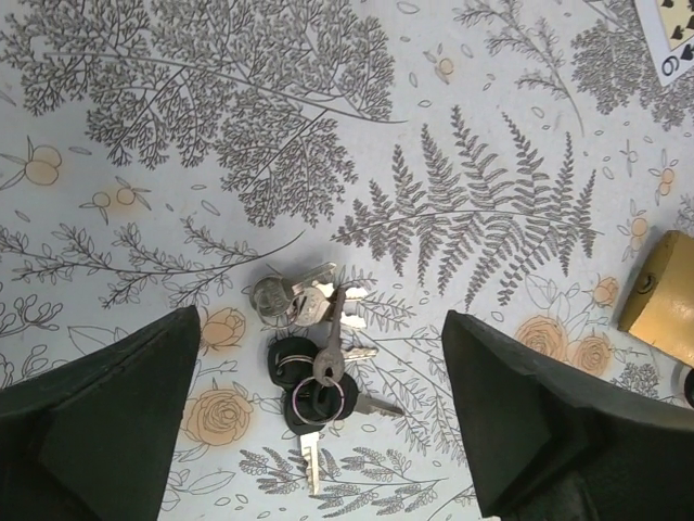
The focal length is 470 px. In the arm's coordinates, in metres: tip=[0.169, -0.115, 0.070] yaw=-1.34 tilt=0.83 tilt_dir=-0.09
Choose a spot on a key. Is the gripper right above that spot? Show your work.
Key: at (328, 363)
Where the gripper would land: (279, 296)
Gap right in the picture ≈ 0.020 m
Gap up in the picture ≈ -0.029 m
Picture right, in the arm's axes = (cos(yaw), sin(yaw)) = (cos(-1.34), sin(-1.34)) = (0.229, -0.973)
Picture up, in the arm's axes = (-sin(yaw), cos(yaw)) = (0.973, 0.229)
Move = gap right * picture right + gap up * picture up = 0.020 * (0.229, -0.973) + (-0.029) * (0.973, 0.229) = (-0.024, -0.026) m
Target = tip + move = (0.169, -0.115) + (-0.024, -0.026) = (0.145, -0.141) m
Distance to move = sqrt((-0.024)^2 + (-0.026)^2) = 0.035 m
Lined up (within 0.02 m)? 0.035 >= 0.02, so no
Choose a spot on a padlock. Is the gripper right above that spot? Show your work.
Padlock: at (692, 281)
Where the gripper would land: (279, 296)
Gap right in the picture ≈ 0.233 m
Gap up in the picture ≈ 0.000 m
Picture right, in the arm's axes = (cos(yaw), sin(yaw)) = (cos(-1.34), sin(-1.34)) = (0.229, -0.973)
Picture up, in the arm's axes = (-sin(yaw), cos(yaw)) = (0.973, 0.229)
Move = gap right * picture right + gap up * picture up = 0.233 * (0.229, -0.973) + 0.000 * (0.973, 0.229) = (0.053, -0.227) m
Target = tip + move = (0.169, -0.115) + (0.053, -0.227) = (0.222, -0.342) m
Distance to move = sqrt(0.053^2 + (-0.227)^2) = 0.233 m
Lined up (within 0.02 m)? 0.233 >= 0.02, so no
